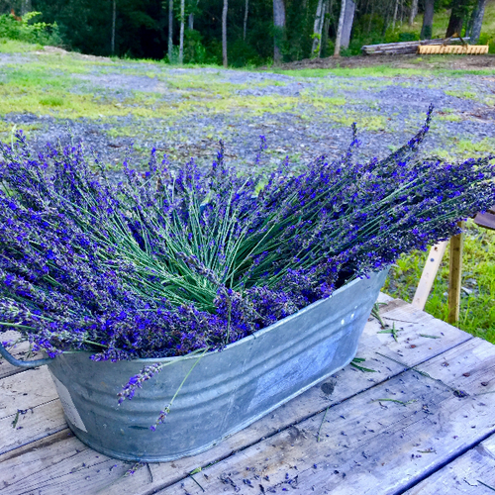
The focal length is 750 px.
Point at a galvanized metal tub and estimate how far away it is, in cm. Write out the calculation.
Position in the image: (212, 382)
Edge pixels: (72, 430), (363, 326)
Apparent size = sqrt((363 - 72)^2 + (430 - 326)^2) = 309 px
Actual size: about 47.0 cm
Depth = focal length * actual size / apparent size = 750 * 47.0 / 309 = 114.1 cm
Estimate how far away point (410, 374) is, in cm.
123.2
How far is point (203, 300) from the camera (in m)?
1.15
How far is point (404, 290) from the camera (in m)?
1.54
